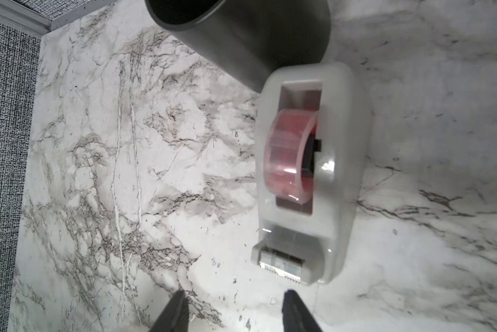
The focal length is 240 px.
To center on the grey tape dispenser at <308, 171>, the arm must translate right.
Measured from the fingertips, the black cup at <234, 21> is 12 centimeters away.
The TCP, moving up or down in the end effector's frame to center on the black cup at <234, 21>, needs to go 10 centimeters up.
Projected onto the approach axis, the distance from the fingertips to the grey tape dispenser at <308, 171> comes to 5 centimeters.
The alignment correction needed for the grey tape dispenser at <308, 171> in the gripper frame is 4 centimeters right and 3 centimeters up.
